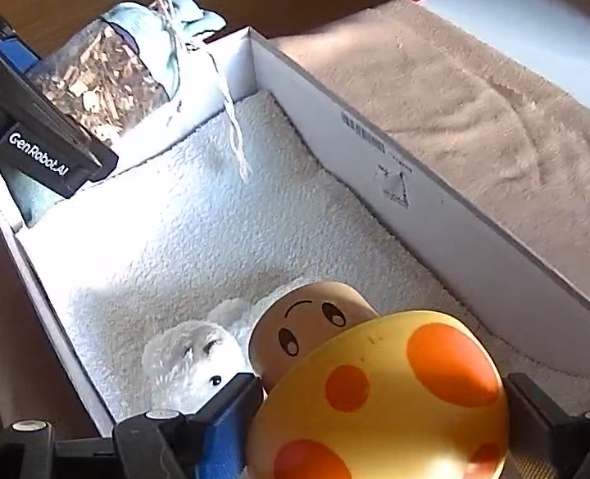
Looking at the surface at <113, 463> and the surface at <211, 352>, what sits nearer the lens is the surface at <113, 463>.
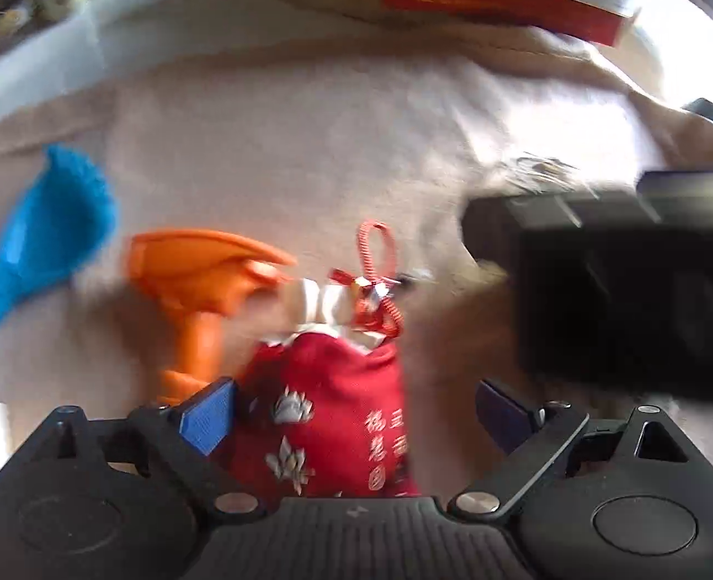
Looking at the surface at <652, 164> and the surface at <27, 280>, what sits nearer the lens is the surface at <27, 280>.
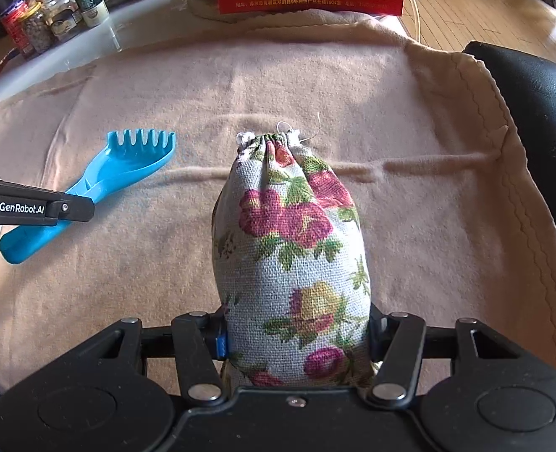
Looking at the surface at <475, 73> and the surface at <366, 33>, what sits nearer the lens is the surface at <475, 73>.
